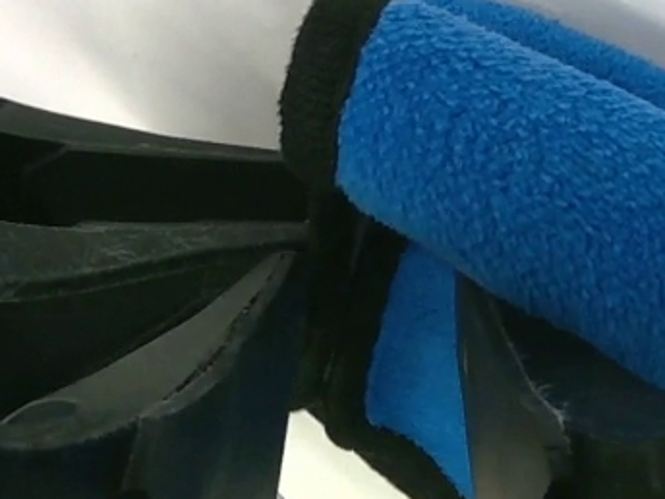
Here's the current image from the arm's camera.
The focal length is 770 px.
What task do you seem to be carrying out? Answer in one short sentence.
I seem to be gripping or handling a piece of fabric.

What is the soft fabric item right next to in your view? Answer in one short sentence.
It is right next to the dark gripper fingers.

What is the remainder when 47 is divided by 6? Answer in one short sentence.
The remainder is 5.

Check whether the blue towel at <652, 221> sits less than 9 cm away from the jaw tips. Return a boolean.
true

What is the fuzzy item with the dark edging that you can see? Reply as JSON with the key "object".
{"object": "cloth"}

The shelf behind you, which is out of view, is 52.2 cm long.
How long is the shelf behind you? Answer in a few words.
52.2 cm

